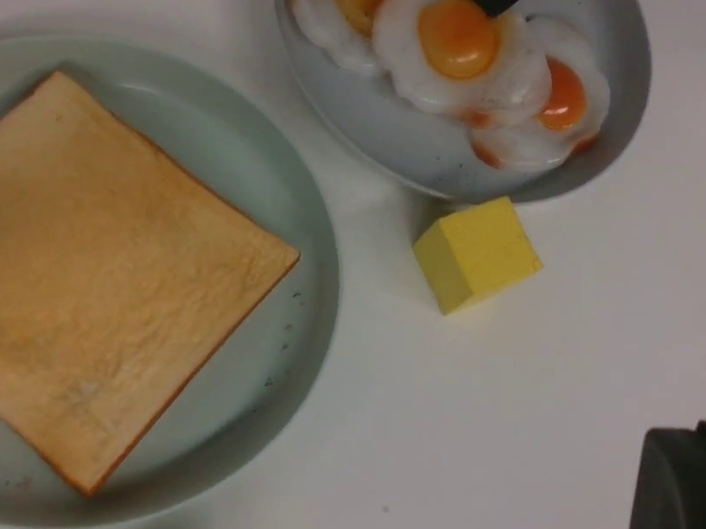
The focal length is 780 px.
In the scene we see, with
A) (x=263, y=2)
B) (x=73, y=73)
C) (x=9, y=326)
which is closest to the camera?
(x=9, y=326)

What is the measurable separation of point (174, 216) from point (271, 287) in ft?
0.150

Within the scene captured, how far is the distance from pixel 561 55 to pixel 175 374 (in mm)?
243

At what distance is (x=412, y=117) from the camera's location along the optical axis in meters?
0.362

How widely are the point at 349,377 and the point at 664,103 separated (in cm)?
22.8

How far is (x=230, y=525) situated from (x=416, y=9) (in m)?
0.237

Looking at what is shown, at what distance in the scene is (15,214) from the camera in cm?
28.8

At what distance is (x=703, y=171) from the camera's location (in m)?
0.399

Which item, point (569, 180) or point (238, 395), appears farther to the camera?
point (569, 180)

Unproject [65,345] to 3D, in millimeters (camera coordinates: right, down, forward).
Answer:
(-100, 28, 277)

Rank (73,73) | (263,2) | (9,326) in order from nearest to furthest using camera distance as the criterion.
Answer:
(9,326) < (73,73) < (263,2)

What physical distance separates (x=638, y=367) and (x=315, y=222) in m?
0.163

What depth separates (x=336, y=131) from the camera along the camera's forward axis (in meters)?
0.329

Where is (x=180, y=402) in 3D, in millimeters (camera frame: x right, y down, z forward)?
(-65, 52, 296)

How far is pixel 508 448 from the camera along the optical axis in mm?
325

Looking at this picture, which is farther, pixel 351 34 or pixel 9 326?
pixel 351 34

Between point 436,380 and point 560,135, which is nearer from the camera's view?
point 436,380

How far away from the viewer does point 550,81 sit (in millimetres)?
368

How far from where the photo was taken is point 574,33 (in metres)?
0.394

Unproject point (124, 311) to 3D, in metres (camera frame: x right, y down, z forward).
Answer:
(-0.082, 0.017, 0.286)

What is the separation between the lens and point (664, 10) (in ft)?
1.401

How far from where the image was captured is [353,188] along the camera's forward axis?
345 millimetres

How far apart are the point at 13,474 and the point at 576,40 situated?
0.318 m
